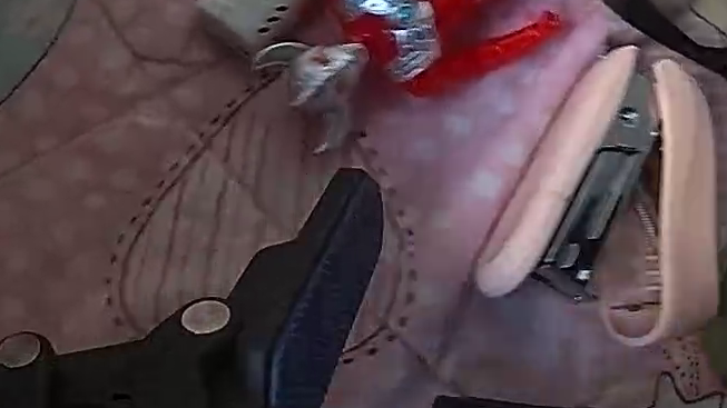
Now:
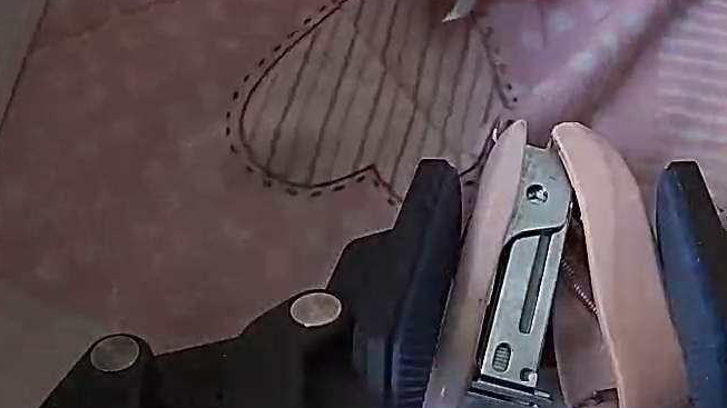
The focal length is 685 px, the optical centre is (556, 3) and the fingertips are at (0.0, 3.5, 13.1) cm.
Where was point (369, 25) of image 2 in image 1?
[239, 164]
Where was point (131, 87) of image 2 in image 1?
[10, 260]
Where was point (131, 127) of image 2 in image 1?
[17, 304]
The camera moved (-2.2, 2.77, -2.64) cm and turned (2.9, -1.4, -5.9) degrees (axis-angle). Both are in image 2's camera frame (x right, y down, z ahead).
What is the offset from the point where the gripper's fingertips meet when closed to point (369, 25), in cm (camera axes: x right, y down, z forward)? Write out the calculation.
Match in image 1: (239, 164)
Lens distortion: too large to triangulate
Depth ≈ 15.2 cm
Right of the camera ≈ -4.3 cm
Down from the camera ≈ 0.5 cm
From the fingertips = (right, down, depth) - fingertips = (-4.3, 0.5, 15.2) - (0.0, 3.5, 13.1) = (-4.3, -3.0, 2.1) cm
Would the fingertips close on that exact spot? no
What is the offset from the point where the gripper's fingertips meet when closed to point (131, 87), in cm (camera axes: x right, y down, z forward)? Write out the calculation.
Match in image 1: (10, 260)
Lens distortion: too large to triangulate
Depth ≈ 12.5 cm
Right of the camera ≈ -9.1 cm
Down from the camera ≈ 1.8 cm
From the fingertips = (right, down, depth) - fingertips = (-9.1, 1.8, 12.5) - (0.0, 3.5, 13.1) = (-9.1, -1.7, -0.6) cm
Would the fingertips close on that exact spot? no
